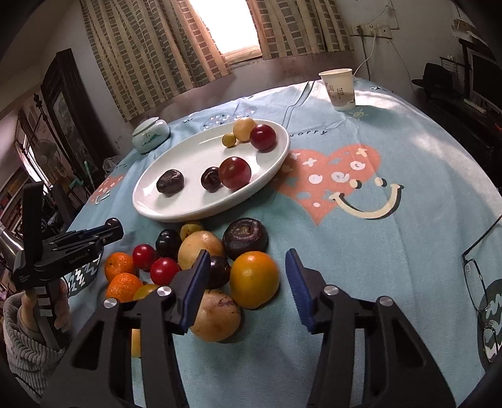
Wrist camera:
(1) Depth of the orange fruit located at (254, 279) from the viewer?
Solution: about 0.123 m
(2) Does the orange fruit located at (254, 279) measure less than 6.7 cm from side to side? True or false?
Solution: true
